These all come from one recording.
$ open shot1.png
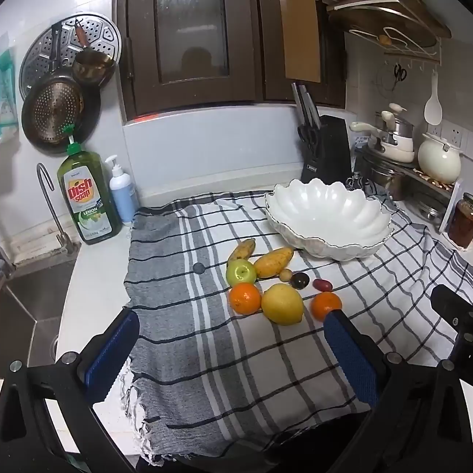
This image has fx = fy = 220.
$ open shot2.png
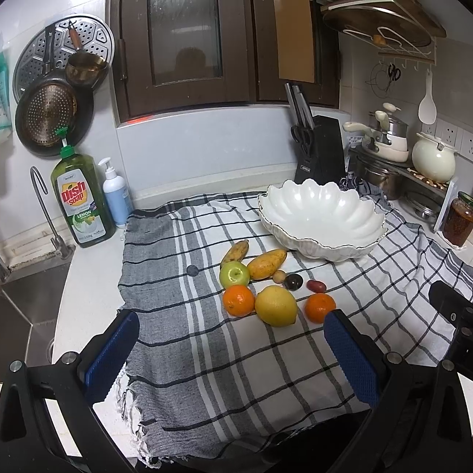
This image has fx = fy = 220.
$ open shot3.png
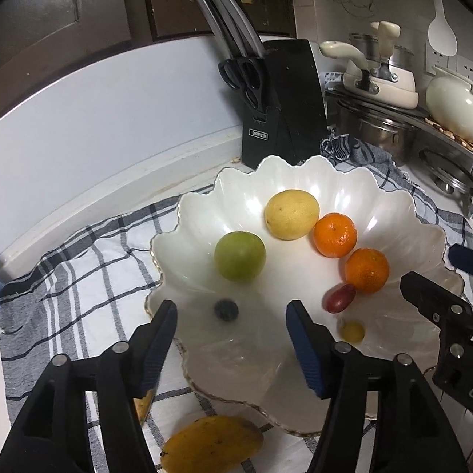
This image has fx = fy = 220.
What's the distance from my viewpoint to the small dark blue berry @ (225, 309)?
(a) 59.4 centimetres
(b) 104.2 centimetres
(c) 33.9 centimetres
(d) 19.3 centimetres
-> (d) 19.3 centimetres
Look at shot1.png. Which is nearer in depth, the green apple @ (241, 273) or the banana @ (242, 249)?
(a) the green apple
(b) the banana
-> (a) the green apple
